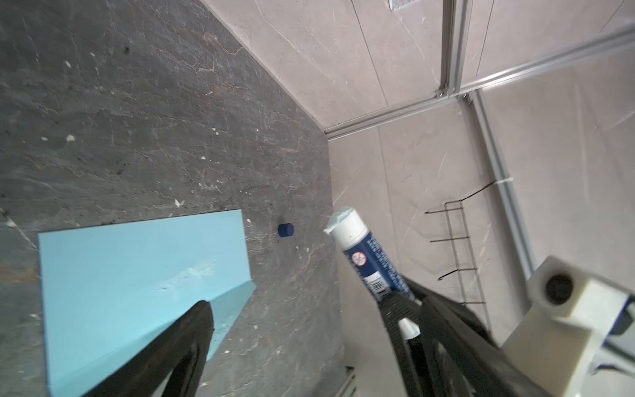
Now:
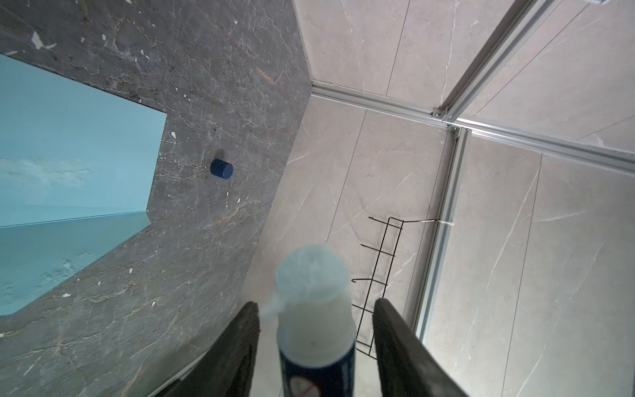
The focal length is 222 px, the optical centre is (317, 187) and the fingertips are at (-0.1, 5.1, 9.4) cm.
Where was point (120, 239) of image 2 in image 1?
[242, 304]
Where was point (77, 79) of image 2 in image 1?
[196, 213]
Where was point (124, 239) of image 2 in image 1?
[244, 303]
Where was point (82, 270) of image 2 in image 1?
[229, 332]
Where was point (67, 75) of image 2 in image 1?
[191, 214]
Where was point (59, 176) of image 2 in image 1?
[203, 271]
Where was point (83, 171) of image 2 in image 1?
[212, 264]
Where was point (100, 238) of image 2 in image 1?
[232, 305]
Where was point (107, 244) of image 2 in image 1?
[237, 309]
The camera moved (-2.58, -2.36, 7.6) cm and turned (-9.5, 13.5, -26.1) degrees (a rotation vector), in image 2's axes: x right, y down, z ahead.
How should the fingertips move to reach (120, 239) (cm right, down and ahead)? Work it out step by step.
In image 1: (242, 304)
Lens distortion: small, but non-square pixels can throw off triangulation
Estimated depth ~ 22.6 cm
Right of the camera ~ -20.1 cm
Down from the camera ~ 4.9 cm
From the fingertips = (right, down, depth) - fingertips = (-20.1, 4.9, 22.6) - (-0.1, 5.1, 9.4) = (-20.0, -0.2, 13.2) cm
If I closed now, would that point be between the fingertips? no
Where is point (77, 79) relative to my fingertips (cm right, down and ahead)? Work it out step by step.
In image 1: (196, 213)
Lens distortion: small
Without the rotation = (196, 213) rotated by (9.5, -13.5, 26.1) degrees = (125, 98)
Disparity in x = 125 - 77 = 48 px
Pixels from centre = 125 - 317 = -192 px
Depth = (focal length * move right - pixels from centre * move ahead) / disparity = (222 * (-2.58) - (-192) * 7.6) / 48 = (-572.76 - (-1459.2)) / 48 = 886.44 / 48 = 18.5 cm
Right of the camera ~ -20.1 cm
Down from the camera ~ -8.4 cm
From the fingertips = (right, down, depth) - fingertips = (-20.1, -8.4, 18.5) - (-0.1, 5.1, 9.4) = (-20.0, -13.5, 9.1) cm
If I closed now, would that point be between the fingertips? no
